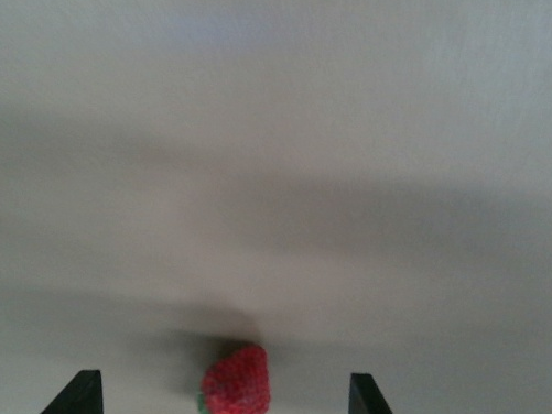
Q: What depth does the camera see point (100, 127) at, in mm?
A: About 172 millimeters.
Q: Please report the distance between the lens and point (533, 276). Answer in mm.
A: About 201 millimeters.
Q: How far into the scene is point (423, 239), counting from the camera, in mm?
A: About 193 millimeters.
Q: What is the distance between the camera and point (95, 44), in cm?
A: About 16.3 centimeters.
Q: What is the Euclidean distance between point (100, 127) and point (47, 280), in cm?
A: About 7.6 centimeters.
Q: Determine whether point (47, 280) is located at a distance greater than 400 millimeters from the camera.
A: No.
